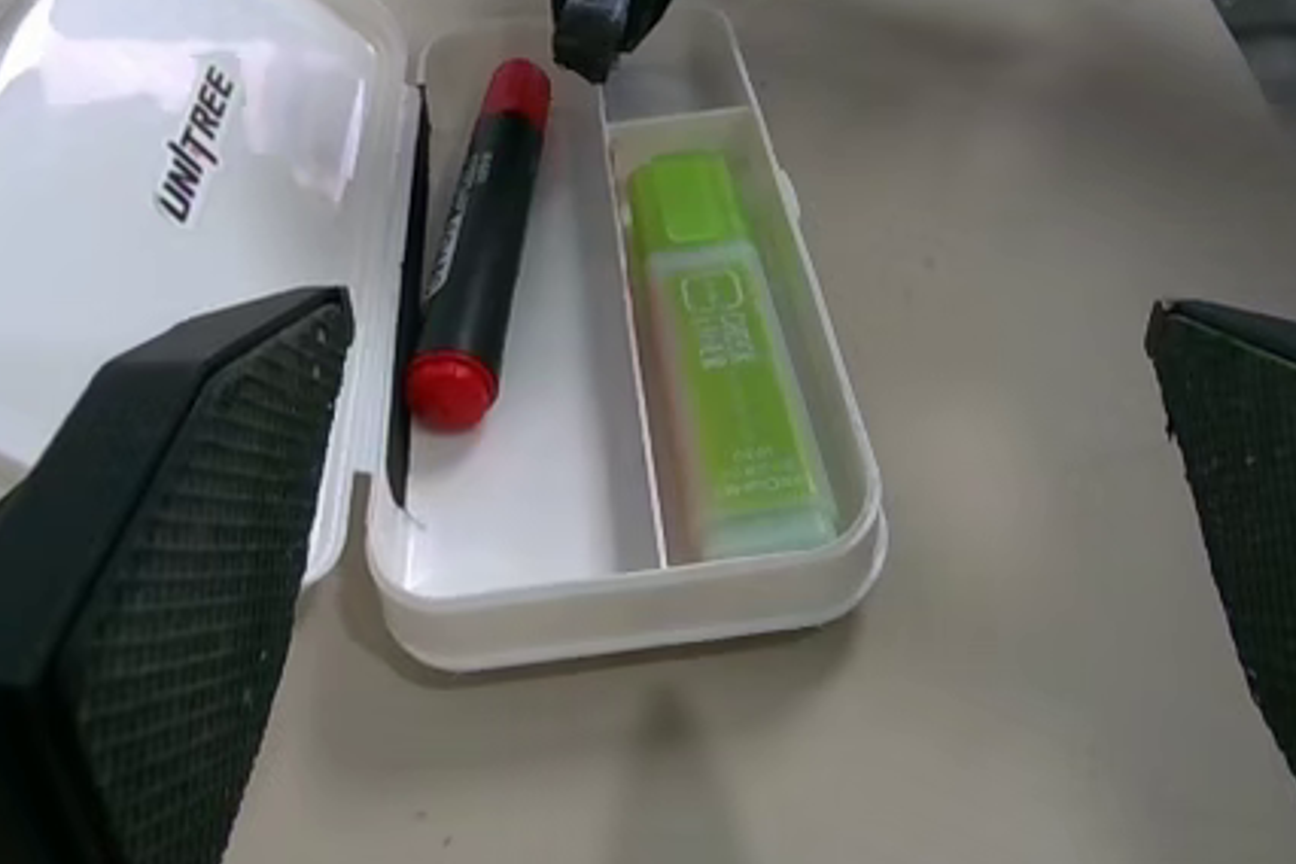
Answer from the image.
The breadth of the light-green highlighter is about three centimetres.
Going straight from the thin black strip to the light-green highlighter covers eight centimetres.
